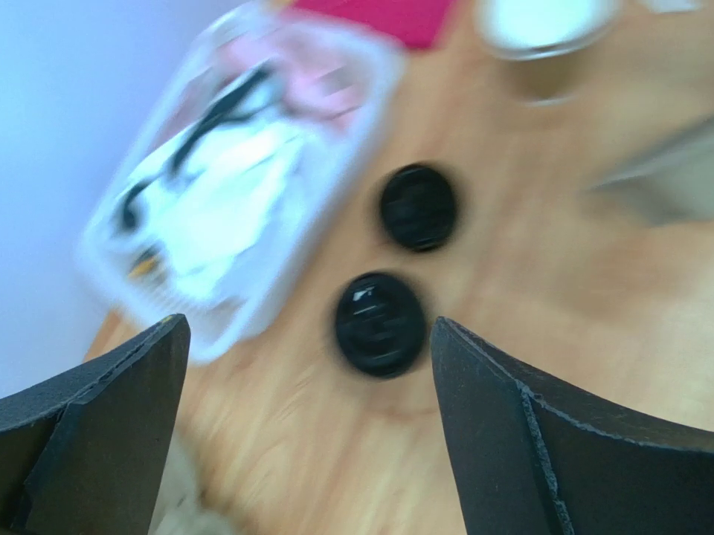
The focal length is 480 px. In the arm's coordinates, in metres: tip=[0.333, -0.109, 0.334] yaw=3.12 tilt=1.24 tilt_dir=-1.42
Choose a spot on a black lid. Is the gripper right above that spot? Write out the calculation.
Black lid: at (380, 314)
Where the gripper would land: (481, 401)
Gap right in the image ~ -0.055 m
Gap up in the image ~ 0.061 m
Image right, in the arm's axes = (cos(yaw), sin(yaw)) = (cos(3.12), sin(3.12)) = (-1.000, 0.022)
Image up, in the arm's axes = (-sin(yaw), cos(yaw)) = (-0.022, -1.000)
Move = gap right * image right + gap up * image up = -0.055 * (-1.000, 0.022) + 0.061 * (-0.022, -1.000) = (0.054, -0.062) m
New position = tip + move = (0.333, -0.109) + (0.054, -0.062) = (0.387, -0.171) m
Distance to move = sqrt(0.054**2 + (-0.062)**2) = 0.082 m
Lined up (within 0.02 m)? 0.082 >= 0.02, so no
